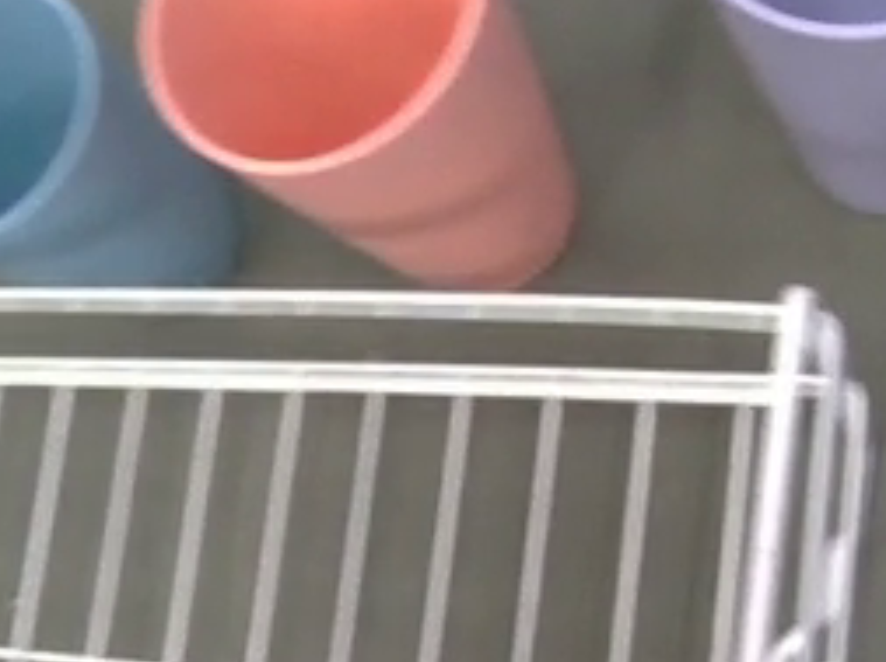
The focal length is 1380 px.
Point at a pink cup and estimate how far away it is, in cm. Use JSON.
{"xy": [330, 33], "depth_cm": 37.9}
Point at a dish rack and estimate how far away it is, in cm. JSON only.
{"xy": [450, 593], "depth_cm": 41.4}
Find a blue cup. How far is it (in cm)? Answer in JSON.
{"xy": [12, 152], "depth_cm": 42.4}
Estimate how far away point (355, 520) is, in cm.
42.6
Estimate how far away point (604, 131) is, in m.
0.430
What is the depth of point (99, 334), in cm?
47.1
